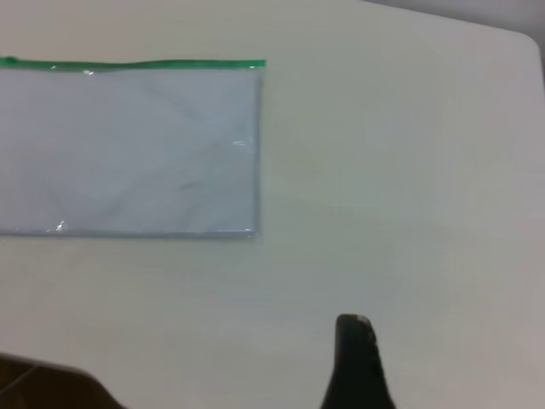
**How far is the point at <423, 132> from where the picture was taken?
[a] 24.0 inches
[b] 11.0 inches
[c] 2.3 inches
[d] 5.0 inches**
a

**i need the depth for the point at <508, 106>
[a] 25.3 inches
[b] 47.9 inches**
a

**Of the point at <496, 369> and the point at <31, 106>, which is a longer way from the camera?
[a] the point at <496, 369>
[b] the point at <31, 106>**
b

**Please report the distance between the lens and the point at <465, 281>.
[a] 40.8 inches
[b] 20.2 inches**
b

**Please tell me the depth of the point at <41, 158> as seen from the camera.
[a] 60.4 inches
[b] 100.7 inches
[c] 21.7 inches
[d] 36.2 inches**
c

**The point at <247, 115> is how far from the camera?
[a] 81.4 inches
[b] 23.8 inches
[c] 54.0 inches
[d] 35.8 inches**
b

